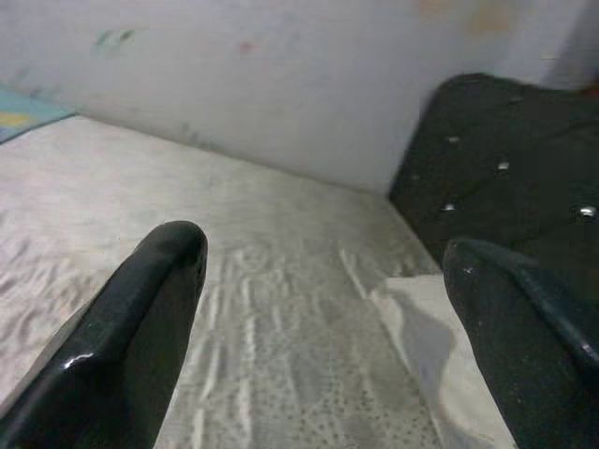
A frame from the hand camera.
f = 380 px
Estimate the distance between the camera and point <560, 413>. Reply in plain English. Point <560, 413> is at a depth of 63 mm.
Tell me the distance from the viewpoint to point <230, 278>. Reply in plain English. The camera's distance to point <230, 278> comes out to 778 mm.
i need the depth for point <366, 286>
Reply in plain English. In camera coordinates, point <366, 286> has a depth of 923 mm.
